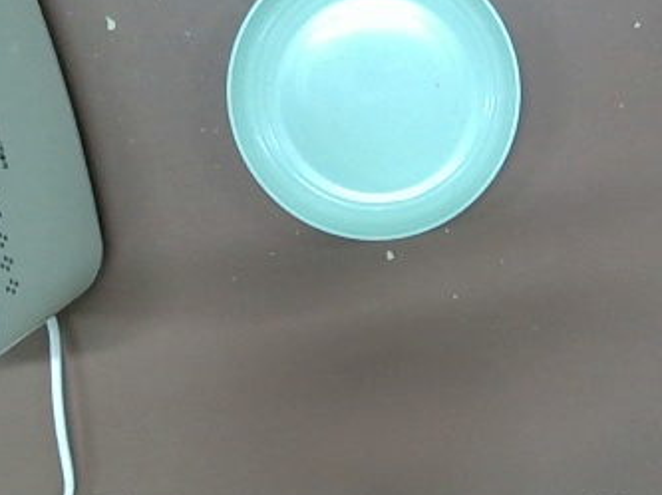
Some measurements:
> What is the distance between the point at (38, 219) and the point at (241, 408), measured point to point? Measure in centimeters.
About 22.1 cm.
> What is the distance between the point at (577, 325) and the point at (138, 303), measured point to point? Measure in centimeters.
About 33.2 cm.
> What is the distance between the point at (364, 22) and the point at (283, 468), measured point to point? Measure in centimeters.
About 34.8 cm.
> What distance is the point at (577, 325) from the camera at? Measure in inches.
About 22.5 in.
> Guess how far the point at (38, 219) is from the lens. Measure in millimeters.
About 477 mm.
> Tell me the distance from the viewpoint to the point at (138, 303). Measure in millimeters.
About 596 mm.
